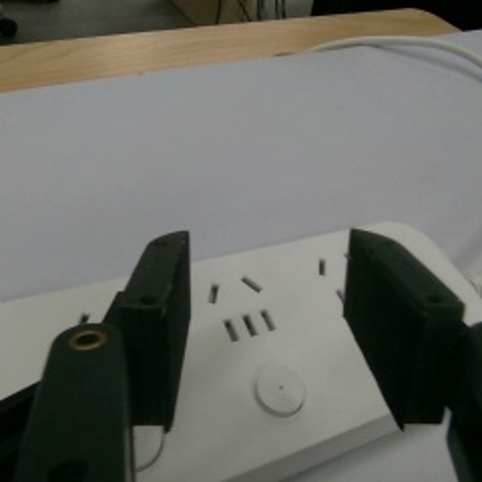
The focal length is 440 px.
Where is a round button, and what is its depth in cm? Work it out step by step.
Location: (280, 390)
Opposite edges: (280, 366), (280, 416)
Size in pixels = 416 - 366 = 50 px
Actual size: about 1.4 cm
Distance = focal length * actual size / size in pixels = 440 * 1.4 / 50 = 12.3 cm
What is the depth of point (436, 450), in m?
0.152
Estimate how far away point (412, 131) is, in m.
0.285
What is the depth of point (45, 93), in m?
0.255
